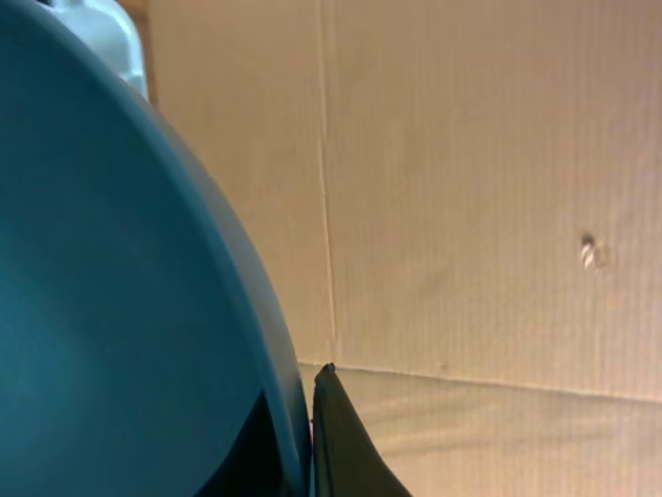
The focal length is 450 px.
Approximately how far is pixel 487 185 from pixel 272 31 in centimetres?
22.1

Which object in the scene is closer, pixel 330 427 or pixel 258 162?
pixel 330 427

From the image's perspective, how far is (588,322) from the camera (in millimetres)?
345

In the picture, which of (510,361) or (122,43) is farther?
(510,361)

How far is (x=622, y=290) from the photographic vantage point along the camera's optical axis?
33.3 cm

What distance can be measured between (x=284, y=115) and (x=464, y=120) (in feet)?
0.488

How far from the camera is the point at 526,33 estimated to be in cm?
32.1

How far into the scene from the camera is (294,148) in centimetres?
39.4

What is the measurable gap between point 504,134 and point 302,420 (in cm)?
31.4

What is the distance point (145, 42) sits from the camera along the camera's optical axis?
0.419 m

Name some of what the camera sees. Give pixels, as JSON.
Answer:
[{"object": "big dark-blue bowl", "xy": [33, 278]}]

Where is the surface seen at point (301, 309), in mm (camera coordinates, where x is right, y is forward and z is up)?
(-29, 423, -58)

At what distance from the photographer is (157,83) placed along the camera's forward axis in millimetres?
427

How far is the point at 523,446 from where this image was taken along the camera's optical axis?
380 mm

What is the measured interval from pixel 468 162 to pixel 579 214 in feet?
0.278

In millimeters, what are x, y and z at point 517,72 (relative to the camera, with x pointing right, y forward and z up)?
(131, 327, 124)

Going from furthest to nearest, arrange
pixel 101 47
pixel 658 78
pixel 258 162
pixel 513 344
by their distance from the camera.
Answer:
pixel 258 162 > pixel 513 344 > pixel 658 78 > pixel 101 47

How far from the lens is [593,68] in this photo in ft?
1.024
